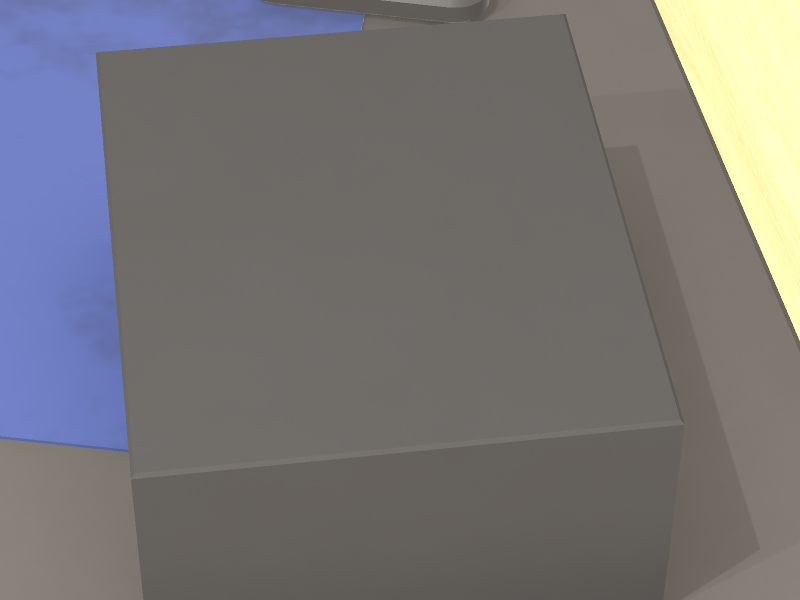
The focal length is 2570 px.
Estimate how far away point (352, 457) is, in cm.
51.4
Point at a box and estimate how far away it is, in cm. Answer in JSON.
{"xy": [383, 322], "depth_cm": 54.0}
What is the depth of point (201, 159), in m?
0.58
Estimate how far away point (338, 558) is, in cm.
53.6
